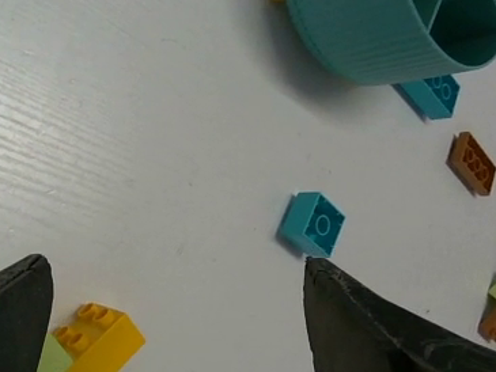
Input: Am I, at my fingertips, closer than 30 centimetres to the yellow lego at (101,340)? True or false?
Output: True
